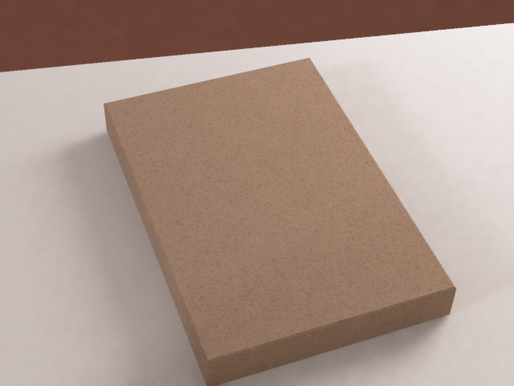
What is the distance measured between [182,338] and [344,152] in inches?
4.83

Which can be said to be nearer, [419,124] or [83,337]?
[83,337]

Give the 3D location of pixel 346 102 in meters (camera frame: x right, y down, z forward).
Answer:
(0.048, -0.049, 0.544)

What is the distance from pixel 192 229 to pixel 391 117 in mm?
142

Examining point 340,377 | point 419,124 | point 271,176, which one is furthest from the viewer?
point 419,124

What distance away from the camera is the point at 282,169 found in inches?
18.89

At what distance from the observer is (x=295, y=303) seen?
1.395 ft

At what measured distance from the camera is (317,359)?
430 mm

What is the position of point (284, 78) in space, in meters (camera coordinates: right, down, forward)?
(0.014, -0.060, 0.526)

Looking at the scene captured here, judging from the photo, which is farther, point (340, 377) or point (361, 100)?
point (361, 100)

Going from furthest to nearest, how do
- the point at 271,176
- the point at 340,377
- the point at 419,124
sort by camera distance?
the point at 419,124 > the point at 271,176 > the point at 340,377

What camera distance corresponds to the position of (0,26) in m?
2.584

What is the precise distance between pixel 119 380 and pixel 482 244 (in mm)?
181

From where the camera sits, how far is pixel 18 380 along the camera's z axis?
42.0 centimetres

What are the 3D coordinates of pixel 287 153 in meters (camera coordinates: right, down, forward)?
(0.015, -0.019, 0.487)

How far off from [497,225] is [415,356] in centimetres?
8.9

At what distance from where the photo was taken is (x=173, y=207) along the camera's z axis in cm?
46.1

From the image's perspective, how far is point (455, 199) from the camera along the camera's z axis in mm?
496

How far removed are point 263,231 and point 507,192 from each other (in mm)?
132

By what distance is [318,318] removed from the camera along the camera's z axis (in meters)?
0.420

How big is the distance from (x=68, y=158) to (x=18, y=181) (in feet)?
0.092

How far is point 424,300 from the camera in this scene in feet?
1.413

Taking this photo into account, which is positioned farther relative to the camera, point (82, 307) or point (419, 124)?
point (419, 124)
